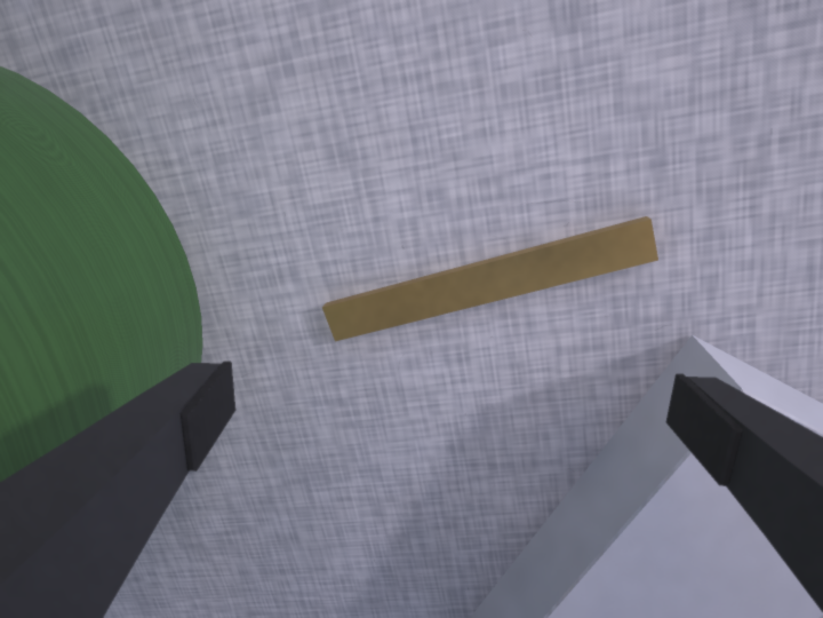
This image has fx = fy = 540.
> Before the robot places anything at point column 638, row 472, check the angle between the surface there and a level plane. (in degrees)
90°
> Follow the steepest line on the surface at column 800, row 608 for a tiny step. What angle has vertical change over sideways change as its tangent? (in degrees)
0°
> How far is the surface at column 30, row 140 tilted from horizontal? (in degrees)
83°
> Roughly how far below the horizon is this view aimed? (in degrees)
68°
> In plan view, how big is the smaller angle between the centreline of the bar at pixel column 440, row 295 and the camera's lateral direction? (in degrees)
18°
